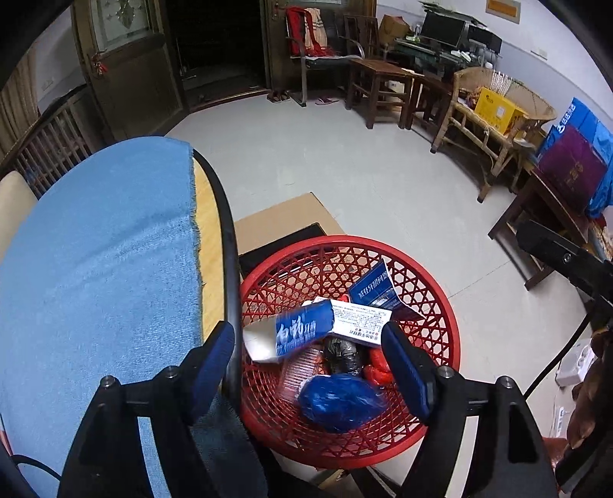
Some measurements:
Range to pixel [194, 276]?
about 18.7 centimeters
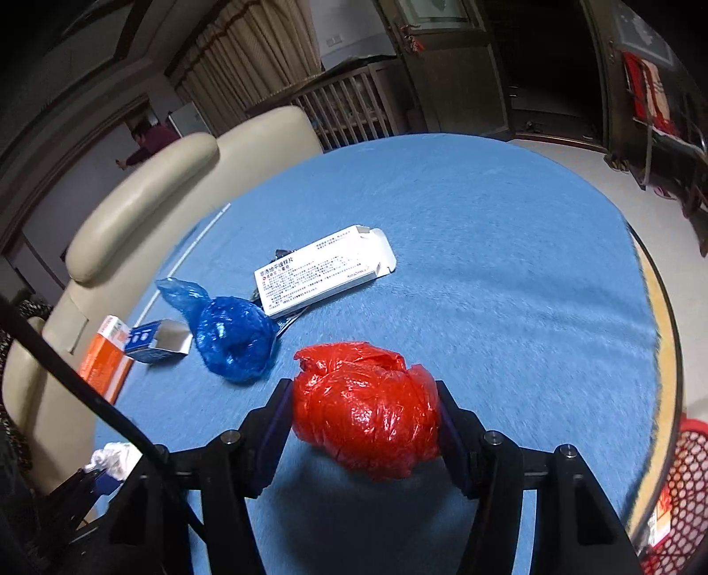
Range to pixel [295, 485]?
about 14.8 centimeters
